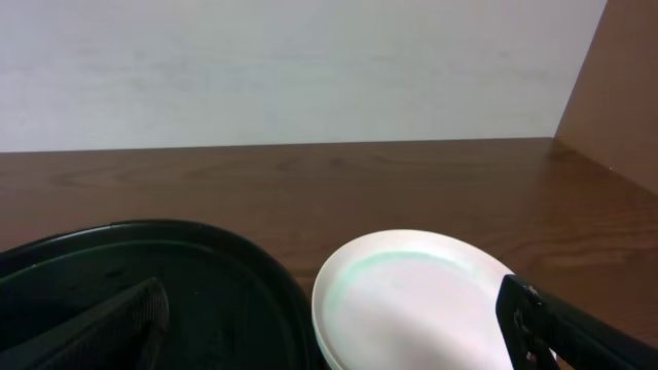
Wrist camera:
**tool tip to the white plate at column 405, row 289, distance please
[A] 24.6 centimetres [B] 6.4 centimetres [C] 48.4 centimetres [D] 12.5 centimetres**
A

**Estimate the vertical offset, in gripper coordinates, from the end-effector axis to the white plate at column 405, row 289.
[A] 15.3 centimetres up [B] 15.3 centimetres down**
B

